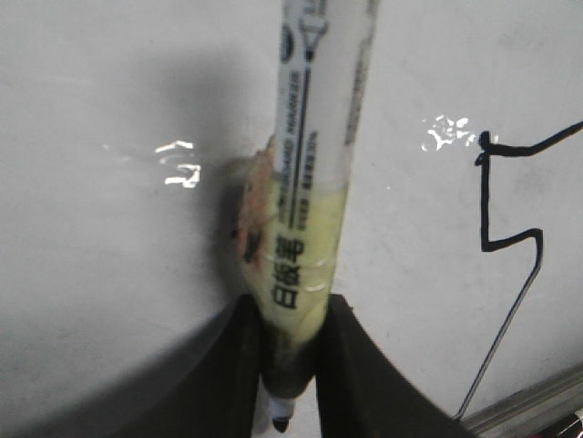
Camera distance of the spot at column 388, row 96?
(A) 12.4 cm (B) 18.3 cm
A
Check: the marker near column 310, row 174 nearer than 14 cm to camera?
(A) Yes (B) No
A
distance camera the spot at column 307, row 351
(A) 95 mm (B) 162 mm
A
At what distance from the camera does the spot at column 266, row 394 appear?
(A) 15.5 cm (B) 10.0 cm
B
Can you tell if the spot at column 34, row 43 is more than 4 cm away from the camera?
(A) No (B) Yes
B
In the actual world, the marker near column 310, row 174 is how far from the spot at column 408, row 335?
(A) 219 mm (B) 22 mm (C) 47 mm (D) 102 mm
D
